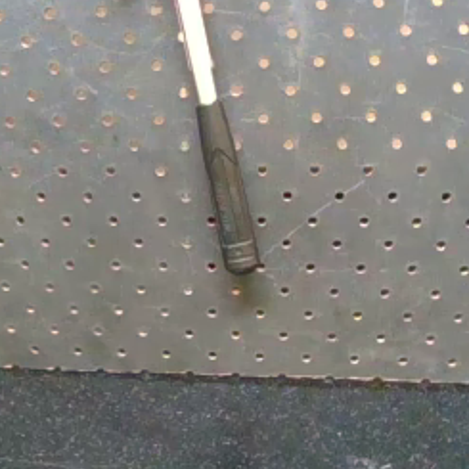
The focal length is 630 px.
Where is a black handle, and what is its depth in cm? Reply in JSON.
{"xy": [234, 219], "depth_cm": 30.9}
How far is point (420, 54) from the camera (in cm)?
28.3
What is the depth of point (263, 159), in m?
0.308
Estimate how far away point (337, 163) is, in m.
0.304
